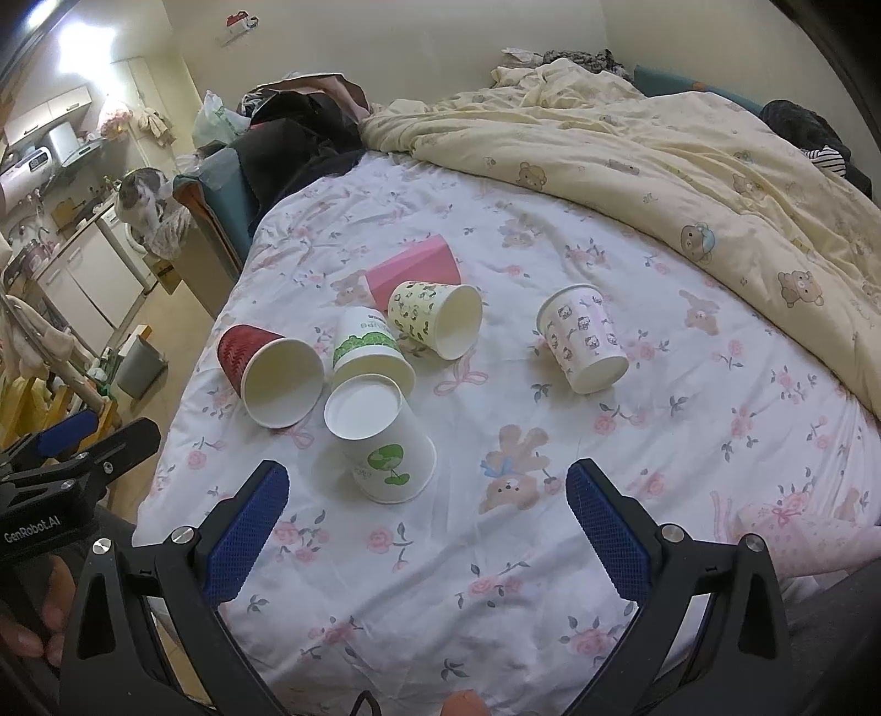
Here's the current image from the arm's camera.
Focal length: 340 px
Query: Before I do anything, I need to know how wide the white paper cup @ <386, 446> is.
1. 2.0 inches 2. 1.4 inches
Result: 1
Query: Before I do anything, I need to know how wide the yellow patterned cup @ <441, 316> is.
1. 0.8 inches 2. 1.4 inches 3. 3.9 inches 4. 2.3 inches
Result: 4
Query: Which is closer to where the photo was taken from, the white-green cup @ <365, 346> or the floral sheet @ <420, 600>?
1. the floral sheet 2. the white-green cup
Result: 1
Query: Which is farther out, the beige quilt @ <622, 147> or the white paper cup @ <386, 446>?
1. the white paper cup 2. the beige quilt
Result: 2
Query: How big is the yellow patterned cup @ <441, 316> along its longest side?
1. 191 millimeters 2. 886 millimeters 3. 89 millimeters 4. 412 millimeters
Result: 3
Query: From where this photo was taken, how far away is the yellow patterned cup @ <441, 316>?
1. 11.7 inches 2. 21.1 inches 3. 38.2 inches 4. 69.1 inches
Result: 1
